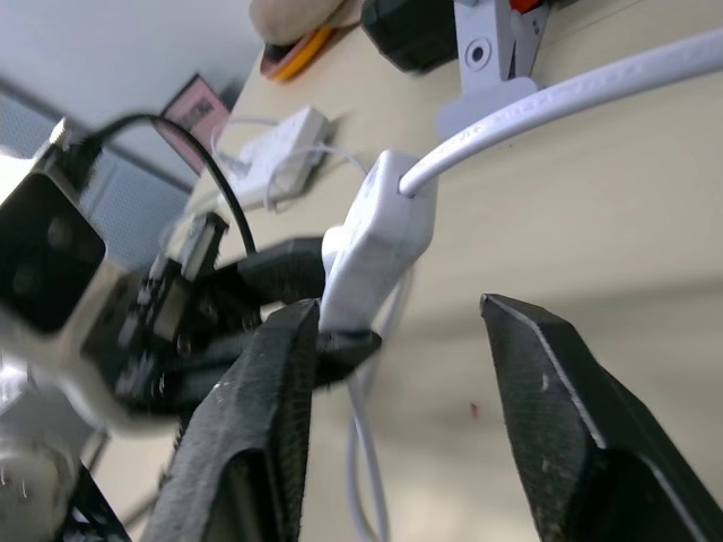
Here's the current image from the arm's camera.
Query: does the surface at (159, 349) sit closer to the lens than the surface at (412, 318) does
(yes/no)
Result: yes
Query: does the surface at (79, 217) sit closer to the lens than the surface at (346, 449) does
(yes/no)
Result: yes
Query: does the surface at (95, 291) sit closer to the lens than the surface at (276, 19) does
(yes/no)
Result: yes
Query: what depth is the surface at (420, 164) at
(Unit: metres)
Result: 0.089 metres
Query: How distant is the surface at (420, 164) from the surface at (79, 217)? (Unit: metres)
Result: 0.118 metres
